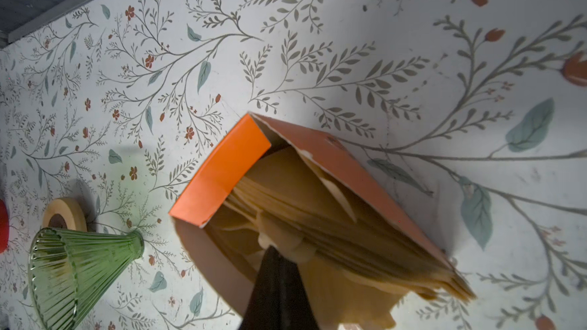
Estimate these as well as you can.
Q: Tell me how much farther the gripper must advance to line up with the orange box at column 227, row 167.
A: About 8 mm.
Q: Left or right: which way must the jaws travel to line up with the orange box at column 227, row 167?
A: left
